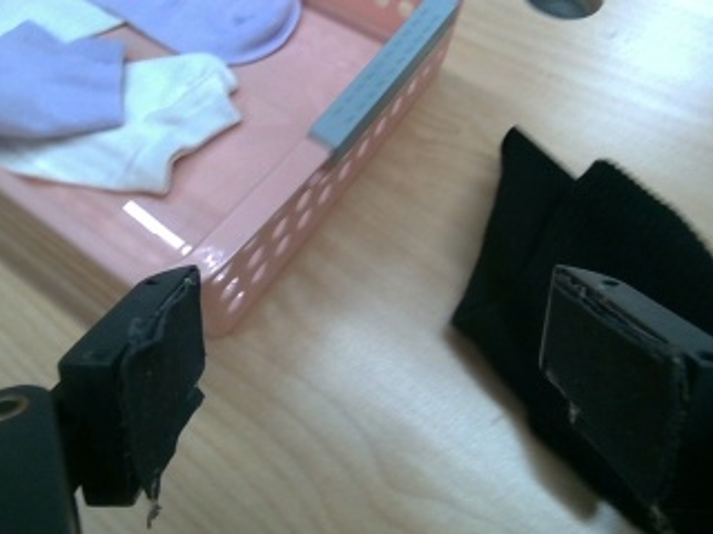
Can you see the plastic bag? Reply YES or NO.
NO
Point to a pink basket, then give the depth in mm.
(x=295, y=223), 194 mm
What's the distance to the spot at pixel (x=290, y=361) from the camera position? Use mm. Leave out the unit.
201
